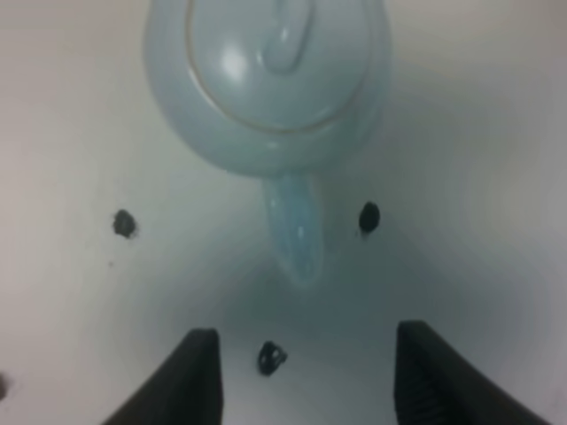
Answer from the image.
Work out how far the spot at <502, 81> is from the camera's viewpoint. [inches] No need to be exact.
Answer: 9 inches
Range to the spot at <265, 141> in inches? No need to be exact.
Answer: 8 inches
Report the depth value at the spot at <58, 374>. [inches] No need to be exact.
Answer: 8 inches
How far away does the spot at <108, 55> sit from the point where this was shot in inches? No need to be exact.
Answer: 8 inches
